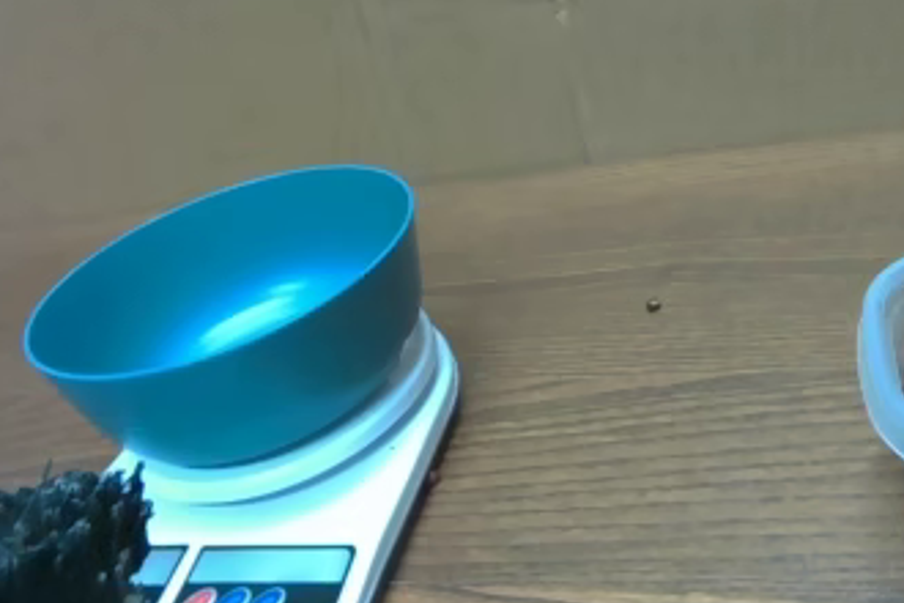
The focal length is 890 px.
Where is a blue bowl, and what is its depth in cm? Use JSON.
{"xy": [275, 338], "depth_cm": 31.9}
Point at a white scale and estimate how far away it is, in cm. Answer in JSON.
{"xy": [275, 530], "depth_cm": 34.2}
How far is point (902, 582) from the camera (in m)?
0.289
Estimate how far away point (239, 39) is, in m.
0.673
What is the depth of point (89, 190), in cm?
76.8
